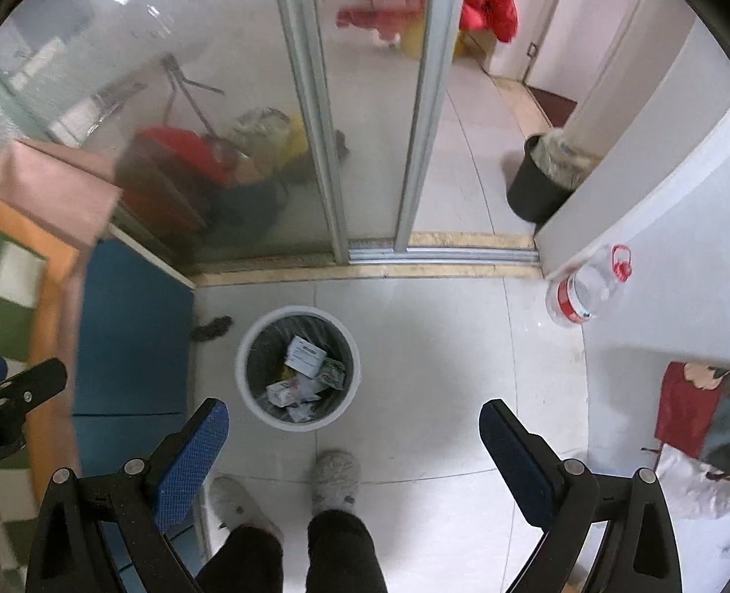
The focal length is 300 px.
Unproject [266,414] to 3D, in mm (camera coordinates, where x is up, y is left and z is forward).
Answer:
(-230, 193, 544)

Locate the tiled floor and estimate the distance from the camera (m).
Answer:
(430, 374), 0.829 m

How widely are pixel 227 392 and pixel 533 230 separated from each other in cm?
115.4

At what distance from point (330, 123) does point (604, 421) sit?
42.53 inches

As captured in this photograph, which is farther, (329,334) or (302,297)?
(302,297)

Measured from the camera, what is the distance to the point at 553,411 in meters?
0.785

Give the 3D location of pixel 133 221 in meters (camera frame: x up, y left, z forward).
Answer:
(0.212, 0.612, 0.624)

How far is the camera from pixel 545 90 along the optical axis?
129.3cm

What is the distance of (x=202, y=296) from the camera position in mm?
897

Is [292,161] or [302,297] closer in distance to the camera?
[292,161]

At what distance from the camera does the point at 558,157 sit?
2.447 feet

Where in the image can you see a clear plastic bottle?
[584,290]

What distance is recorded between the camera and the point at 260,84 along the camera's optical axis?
339 mm

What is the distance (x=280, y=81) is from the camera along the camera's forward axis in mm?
338

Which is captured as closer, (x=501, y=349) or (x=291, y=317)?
(x=291, y=317)

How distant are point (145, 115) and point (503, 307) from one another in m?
1.013

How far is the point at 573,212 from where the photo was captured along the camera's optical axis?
0.717 meters

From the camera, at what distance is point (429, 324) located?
870 mm

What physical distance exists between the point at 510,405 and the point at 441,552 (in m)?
0.507
